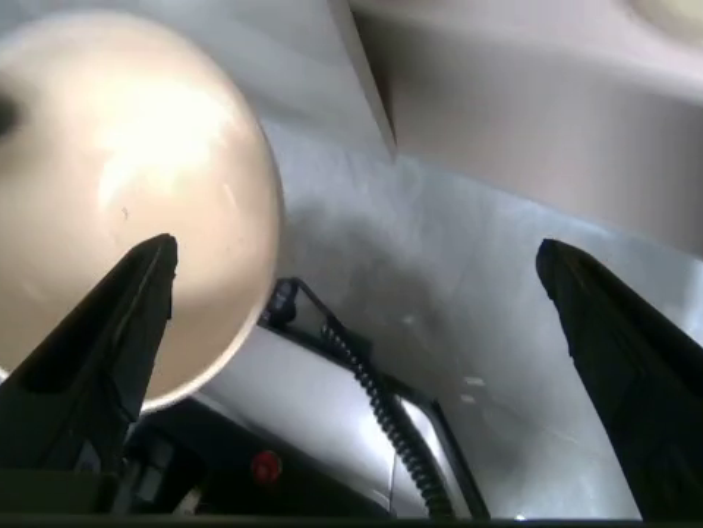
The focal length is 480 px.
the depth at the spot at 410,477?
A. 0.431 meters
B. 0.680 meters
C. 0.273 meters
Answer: A. 0.431 meters
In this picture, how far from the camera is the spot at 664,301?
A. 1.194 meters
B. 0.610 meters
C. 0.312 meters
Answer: B. 0.610 meters
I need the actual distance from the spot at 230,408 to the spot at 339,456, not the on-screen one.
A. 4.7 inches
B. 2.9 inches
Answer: A. 4.7 inches
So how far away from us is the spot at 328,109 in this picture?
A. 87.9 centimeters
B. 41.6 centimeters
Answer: B. 41.6 centimeters
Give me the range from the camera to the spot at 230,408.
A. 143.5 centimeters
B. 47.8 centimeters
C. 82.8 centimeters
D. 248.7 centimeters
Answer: B. 47.8 centimeters
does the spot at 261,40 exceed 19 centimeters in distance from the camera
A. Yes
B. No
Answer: A. Yes
